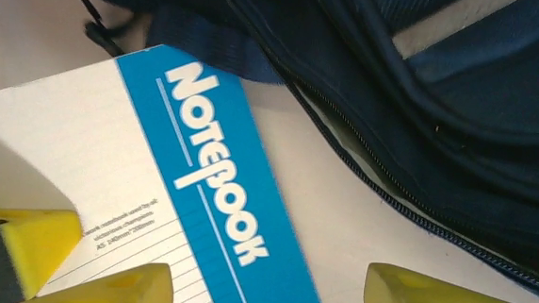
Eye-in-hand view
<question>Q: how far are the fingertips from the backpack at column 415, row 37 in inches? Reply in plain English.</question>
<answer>From the fingertips, the distance to the backpack at column 415, row 37 comes to 3.7 inches.</answer>
